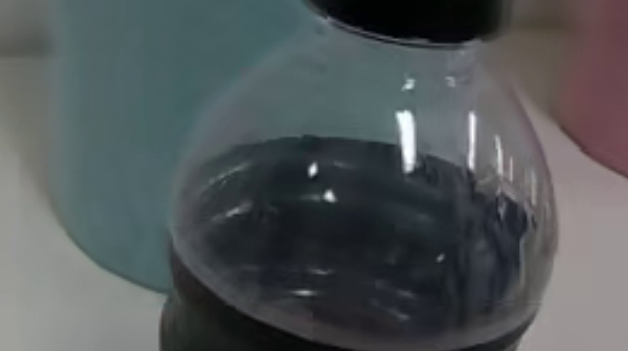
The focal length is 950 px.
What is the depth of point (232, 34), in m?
0.276
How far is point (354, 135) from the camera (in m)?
0.142
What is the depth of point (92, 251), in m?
0.350
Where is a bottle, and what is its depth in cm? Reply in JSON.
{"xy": [354, 268], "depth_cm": 14.2}
